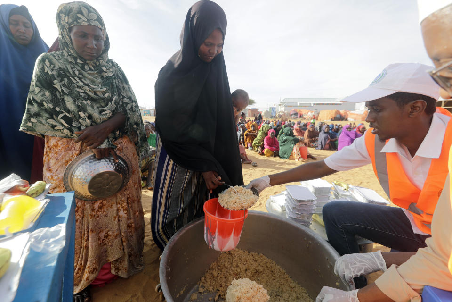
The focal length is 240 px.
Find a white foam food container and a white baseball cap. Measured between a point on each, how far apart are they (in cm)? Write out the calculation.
White foam food container: pixel (367, 195), depth ≈ 131.9 cm
White baseball cap: pixel (399, 82), depth ≈ 72.1 cm
Offset in the image plane ≈ 52.7 cm
Depth offset = 131.9 - 72.1 = 59.8 cm
Total distance = √(offset in the image plane² + depth offset²) = √(52.7² + 59.8²) = 79.7 cm
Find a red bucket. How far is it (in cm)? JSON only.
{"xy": [222, 226], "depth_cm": 81.0}
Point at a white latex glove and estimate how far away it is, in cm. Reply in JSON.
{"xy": [359, 265], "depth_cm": 74.1}
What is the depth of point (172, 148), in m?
0.909
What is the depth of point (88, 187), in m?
0.799
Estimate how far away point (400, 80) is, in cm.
72.2
